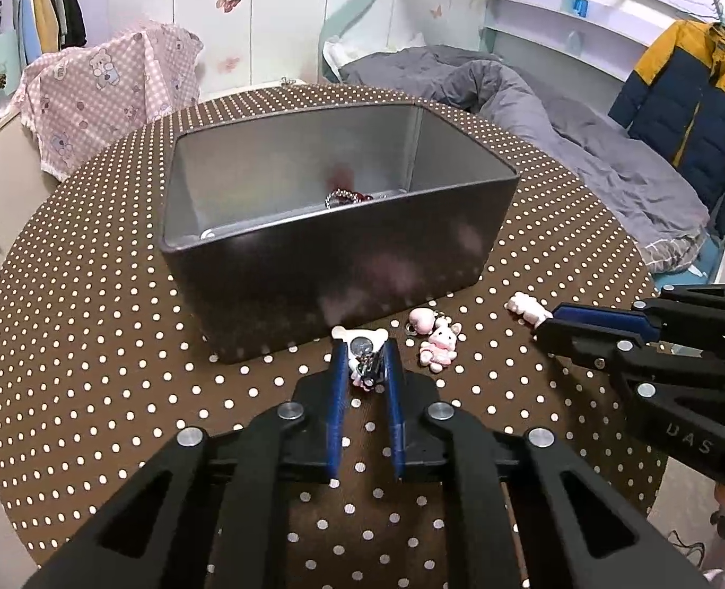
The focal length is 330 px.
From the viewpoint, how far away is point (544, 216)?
222 mm

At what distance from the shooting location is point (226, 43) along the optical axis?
45.15 inches

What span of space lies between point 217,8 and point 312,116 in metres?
1.627

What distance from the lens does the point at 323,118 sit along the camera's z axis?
0.159 metres

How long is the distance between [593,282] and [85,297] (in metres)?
0.320

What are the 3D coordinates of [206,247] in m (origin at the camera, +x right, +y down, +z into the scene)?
(-0.044, -0.013, 0.085)

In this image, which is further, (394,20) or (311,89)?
(394,20)

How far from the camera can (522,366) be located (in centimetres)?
14.0

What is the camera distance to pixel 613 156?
30.03 inches

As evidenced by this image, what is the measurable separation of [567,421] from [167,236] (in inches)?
6.95

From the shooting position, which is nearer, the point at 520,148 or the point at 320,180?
the point at 320,180

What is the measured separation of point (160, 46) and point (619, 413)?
1292 millimetres

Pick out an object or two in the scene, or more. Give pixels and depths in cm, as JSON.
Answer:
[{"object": "dark metal bin", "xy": [332, 263], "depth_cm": 11.2}, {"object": "white-and-pink charm keychain", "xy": [364, 354], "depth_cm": 12.4}]

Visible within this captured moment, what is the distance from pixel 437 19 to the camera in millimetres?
1413

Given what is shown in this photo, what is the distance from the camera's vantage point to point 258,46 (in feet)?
4.045

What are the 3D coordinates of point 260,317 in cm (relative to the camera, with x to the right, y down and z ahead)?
(-3.8, 0.9, 11.8)

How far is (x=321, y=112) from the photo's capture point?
6.11 inches

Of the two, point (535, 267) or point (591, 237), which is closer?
point (535, 267)
